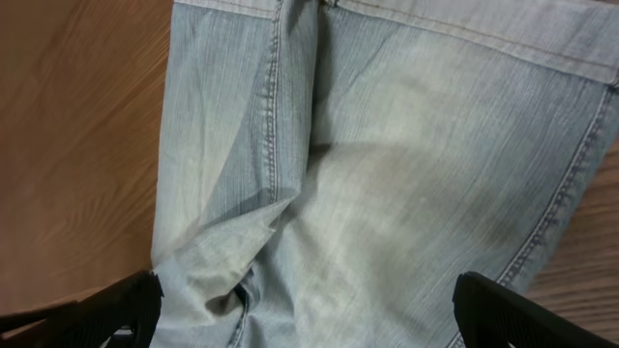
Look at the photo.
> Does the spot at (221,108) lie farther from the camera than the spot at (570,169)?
Yes.
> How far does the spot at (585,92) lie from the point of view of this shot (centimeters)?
Roughly 16.7 centimeters.
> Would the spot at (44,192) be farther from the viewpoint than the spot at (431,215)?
Yes.
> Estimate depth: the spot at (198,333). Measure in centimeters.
Roughly 31.8 centimeters.
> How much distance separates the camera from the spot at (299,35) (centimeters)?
Roughly 24.4 centimeters.
